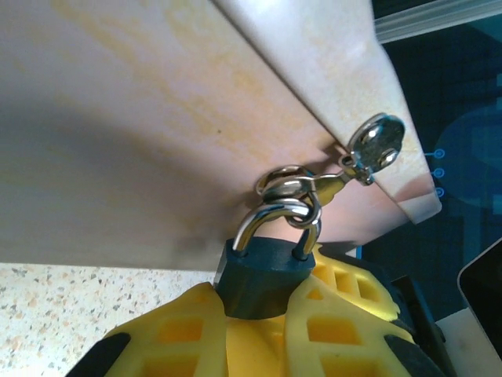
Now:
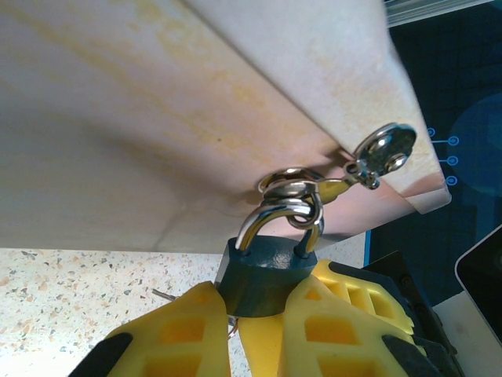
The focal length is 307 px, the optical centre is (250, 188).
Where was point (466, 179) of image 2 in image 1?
[452, 191]
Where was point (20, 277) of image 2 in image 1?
[10, 294]
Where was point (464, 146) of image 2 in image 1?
[450, 158]
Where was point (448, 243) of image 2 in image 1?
[437, 253]
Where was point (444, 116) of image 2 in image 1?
[430, 130]
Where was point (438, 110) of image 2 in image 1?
[424, 124]
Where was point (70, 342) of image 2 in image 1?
[59, 357]
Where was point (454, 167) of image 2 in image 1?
[441, 179]
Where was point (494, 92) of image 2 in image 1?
[476, 107]
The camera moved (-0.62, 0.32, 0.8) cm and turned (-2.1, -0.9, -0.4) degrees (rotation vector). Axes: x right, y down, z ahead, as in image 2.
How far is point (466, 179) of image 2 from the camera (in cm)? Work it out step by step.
In image 1: (452, 191)
Lens distortion: small
With the camera's turn undone = (452, 191) rotated by (2.1, 0.9, 0.4) degrees = (459, 181)
Shift in x = 459 − 466 = -7 px, too small to triangulate
Depth by eye ≈ 54.1 cm
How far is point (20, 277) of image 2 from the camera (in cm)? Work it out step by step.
In image 1: (10, 294)
Lens distortion: small
With the camera's turn undone = (10, 294) rotated by (2.1, 0.9, 0.4) degrees = (20, 279)
Shift in y = 279 − 277 = 2 px, too small to triangulate
Depth by eye ≈ 14.0 cm
